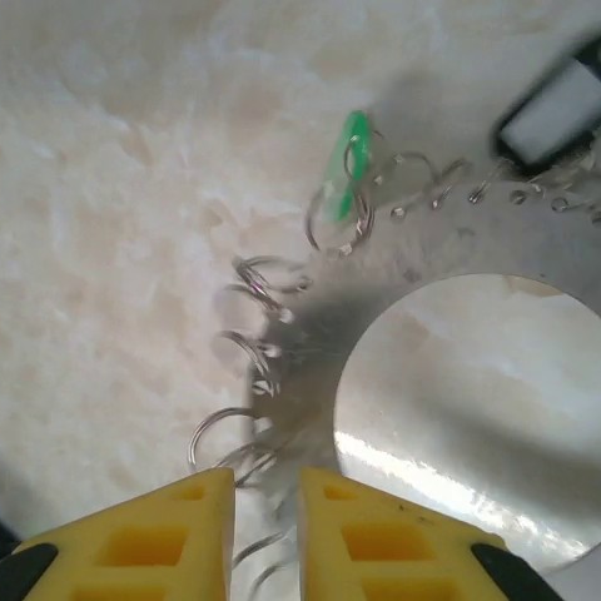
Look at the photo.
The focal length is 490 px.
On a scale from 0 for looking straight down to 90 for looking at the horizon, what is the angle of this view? ~29 degrees.
